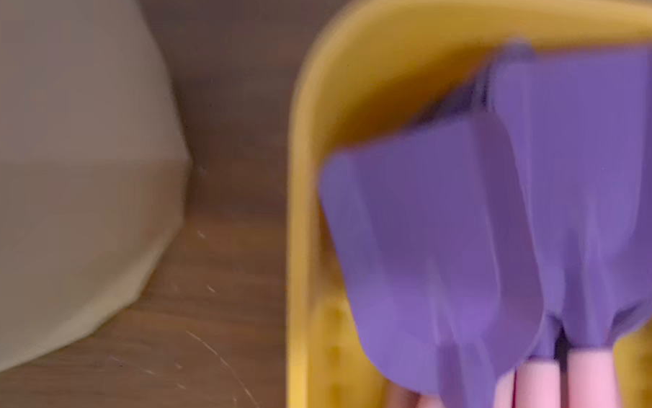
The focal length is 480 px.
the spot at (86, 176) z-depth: 0.148 m
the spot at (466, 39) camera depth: 0.178 m
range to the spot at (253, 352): 0.225 m
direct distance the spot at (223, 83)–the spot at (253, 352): 0.114 m
